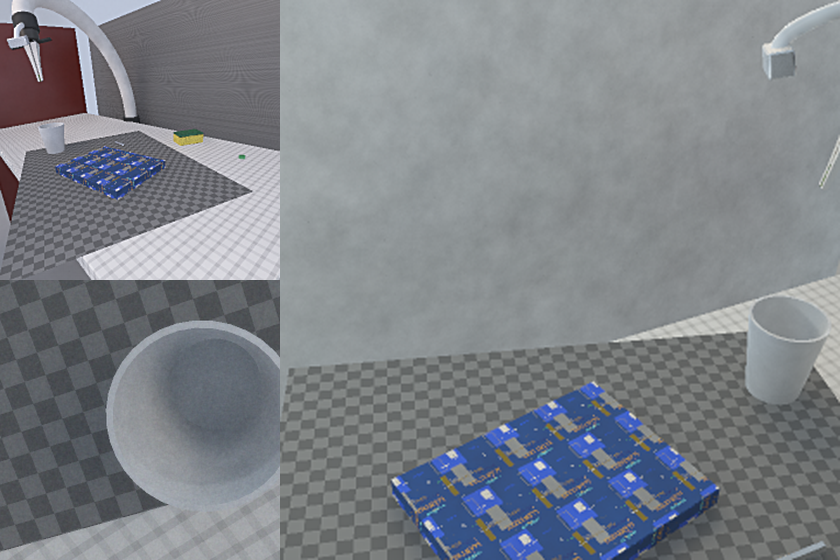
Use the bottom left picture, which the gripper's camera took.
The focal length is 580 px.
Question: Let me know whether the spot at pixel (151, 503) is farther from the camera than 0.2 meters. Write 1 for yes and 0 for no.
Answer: 1

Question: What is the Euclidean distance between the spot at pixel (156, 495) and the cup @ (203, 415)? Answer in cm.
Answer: 9.2

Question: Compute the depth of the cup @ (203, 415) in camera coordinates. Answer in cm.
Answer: 33.7

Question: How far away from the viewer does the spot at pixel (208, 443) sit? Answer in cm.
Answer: 31.9

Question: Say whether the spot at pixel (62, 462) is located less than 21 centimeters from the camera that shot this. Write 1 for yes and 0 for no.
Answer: 0

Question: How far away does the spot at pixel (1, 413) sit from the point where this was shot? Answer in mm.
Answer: 365

